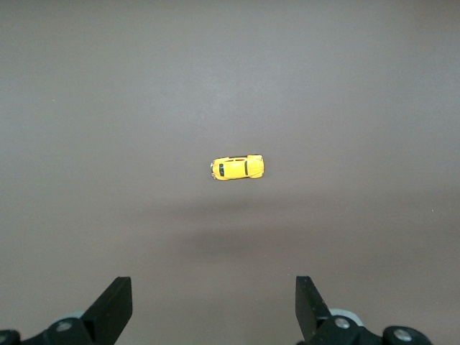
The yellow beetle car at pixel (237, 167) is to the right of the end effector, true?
yes
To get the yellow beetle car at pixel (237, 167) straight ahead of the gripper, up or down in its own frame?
up
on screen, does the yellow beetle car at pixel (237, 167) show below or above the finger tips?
above
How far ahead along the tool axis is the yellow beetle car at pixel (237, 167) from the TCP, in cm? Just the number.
40.0
